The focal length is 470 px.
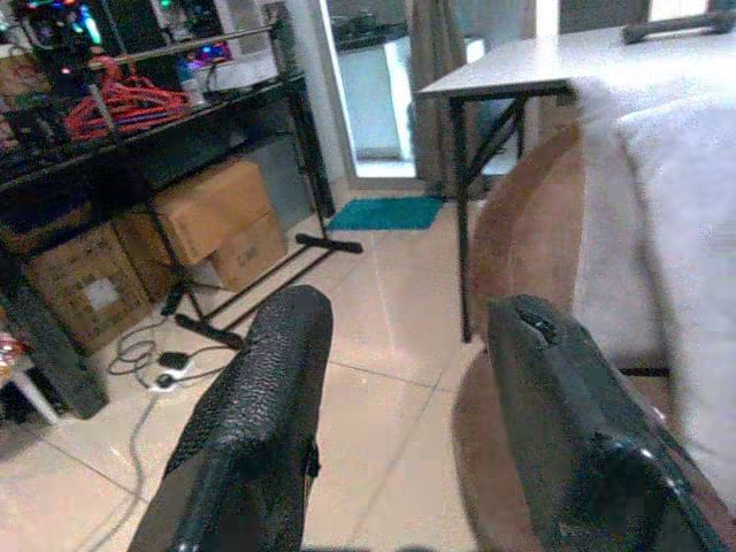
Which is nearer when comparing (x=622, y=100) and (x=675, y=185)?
(x=675, y=185)

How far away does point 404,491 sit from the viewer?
95.4cm

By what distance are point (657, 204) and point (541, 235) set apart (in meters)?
0.200

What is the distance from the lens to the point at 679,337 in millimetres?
477

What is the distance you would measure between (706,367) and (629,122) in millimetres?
250

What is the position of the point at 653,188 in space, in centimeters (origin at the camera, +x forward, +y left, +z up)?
(45.7, -27.6, 8.7)

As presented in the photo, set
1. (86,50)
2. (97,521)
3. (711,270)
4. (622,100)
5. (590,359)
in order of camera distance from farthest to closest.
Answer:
(86,50) > (97,521) > (622,100) > (711,270) > (590,359)

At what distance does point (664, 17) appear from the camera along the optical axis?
1213 millimetres

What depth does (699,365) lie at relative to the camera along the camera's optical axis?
0.455 meters

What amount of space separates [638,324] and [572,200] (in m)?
0.186

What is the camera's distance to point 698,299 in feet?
1.467

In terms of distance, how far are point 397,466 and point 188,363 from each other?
2.515ft

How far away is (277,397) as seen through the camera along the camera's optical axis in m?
0.063

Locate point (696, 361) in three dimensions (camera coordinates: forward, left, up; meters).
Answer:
(0.459, -0.319, -0.084)

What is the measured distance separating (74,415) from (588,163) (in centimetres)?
146.7

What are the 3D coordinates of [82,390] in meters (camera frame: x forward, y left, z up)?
(1.307, 0.819, -0.320)

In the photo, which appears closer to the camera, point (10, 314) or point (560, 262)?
point (560, 262)

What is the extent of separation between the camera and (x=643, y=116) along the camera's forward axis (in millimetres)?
451

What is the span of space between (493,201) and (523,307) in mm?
649

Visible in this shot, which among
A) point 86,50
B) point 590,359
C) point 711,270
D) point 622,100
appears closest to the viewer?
point 590,359

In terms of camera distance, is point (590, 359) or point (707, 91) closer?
point (590, 359)

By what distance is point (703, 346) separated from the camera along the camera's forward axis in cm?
45.1

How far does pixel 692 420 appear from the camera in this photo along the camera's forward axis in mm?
470
